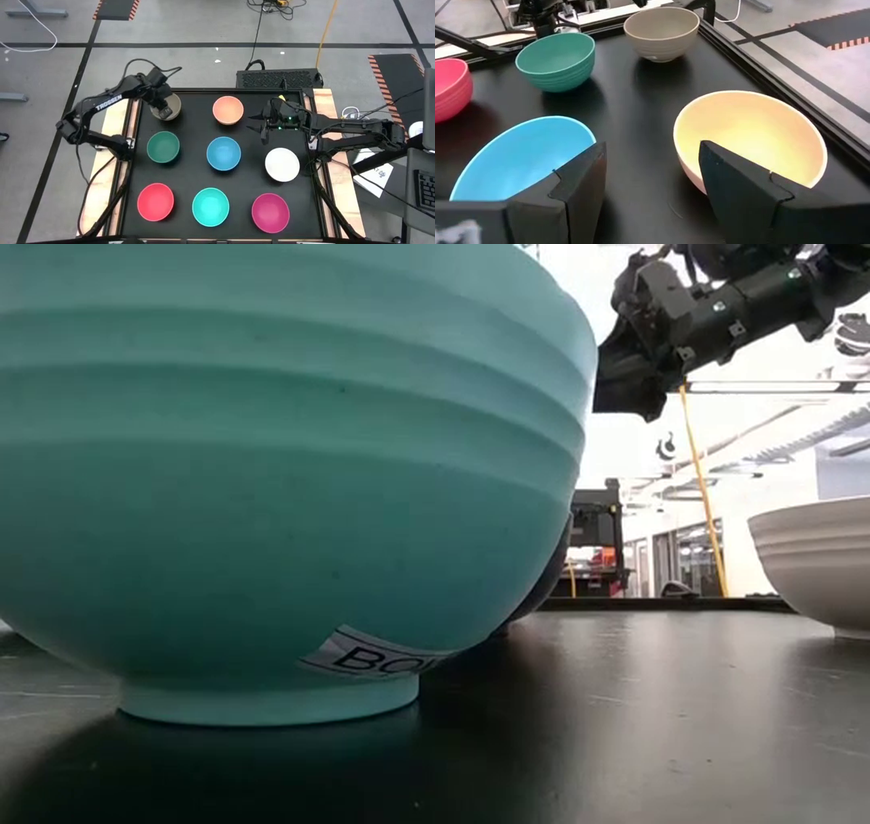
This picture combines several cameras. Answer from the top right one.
the blue bowl located at 518,157 left/right of gripper = left
forward gap from the jaw tips along the approach axis to the blue bowl located at 518,157 (inches) = 7
the peach-orange bowl located at 749,142 left-right relation to gripper = right
fingertip plane to the peach-orange bowl located at 749,142 (inches) = 8
